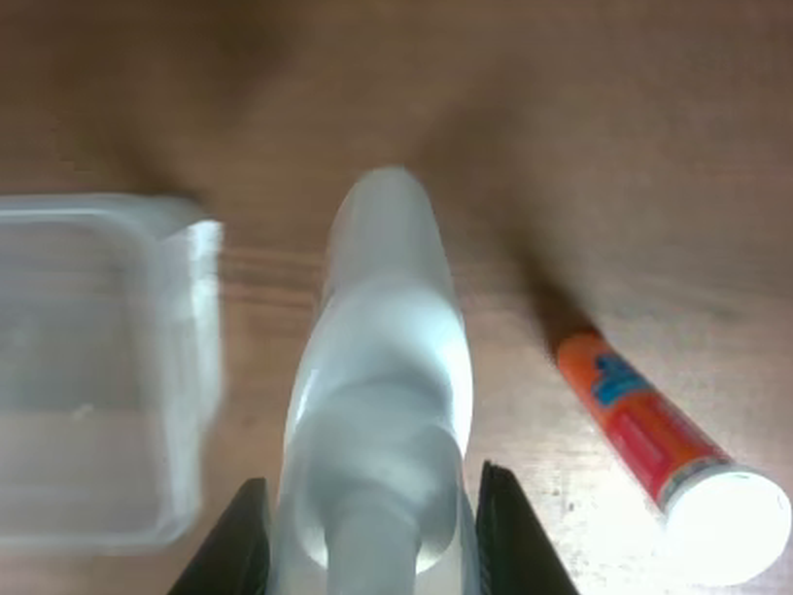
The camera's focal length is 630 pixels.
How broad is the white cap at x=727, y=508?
approximately 3.4 cm
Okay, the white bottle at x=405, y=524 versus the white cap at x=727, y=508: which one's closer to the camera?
the white bottle
